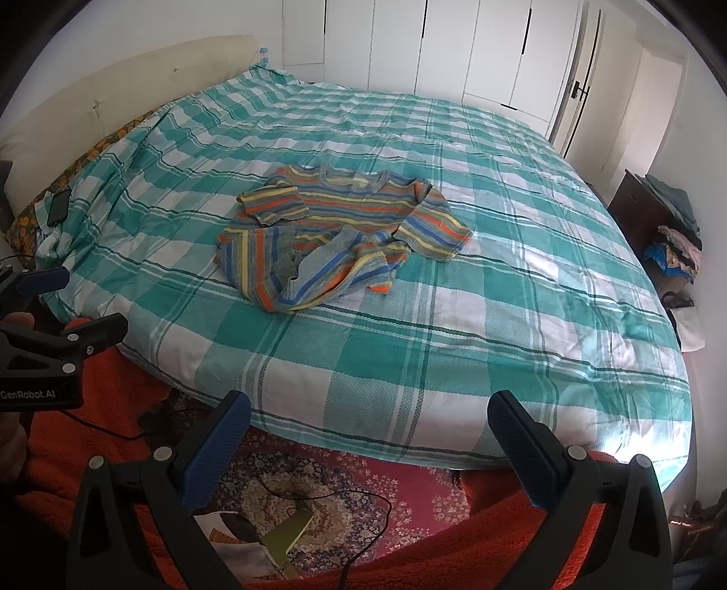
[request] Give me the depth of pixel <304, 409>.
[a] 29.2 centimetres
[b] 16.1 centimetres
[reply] [a] 29.2 centimetres
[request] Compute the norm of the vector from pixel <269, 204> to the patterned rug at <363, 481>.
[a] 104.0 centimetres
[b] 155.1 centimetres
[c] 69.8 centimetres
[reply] [c] 69.8 centimetres
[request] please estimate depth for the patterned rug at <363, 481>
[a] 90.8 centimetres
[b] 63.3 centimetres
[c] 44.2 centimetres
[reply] [b] 63.3 centimetres
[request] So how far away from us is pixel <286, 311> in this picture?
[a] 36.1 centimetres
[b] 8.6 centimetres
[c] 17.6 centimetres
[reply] [a] 36.1 centimetres
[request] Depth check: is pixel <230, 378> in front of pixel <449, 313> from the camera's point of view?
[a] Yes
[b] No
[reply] [a] Yes
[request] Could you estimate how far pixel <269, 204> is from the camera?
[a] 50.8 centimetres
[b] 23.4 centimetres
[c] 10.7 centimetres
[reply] [a] 50.8 centimetres
